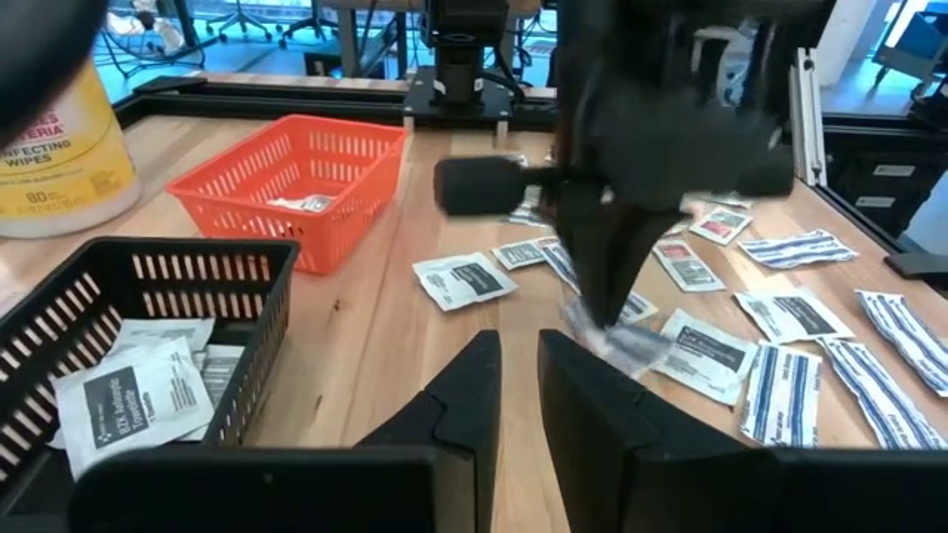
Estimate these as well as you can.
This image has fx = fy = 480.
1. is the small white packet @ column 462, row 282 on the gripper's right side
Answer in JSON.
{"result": false}
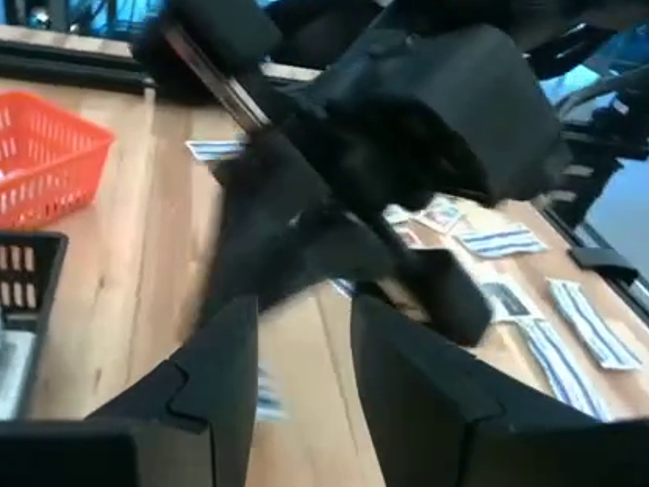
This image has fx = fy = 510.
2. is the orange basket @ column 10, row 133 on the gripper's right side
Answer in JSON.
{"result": false}
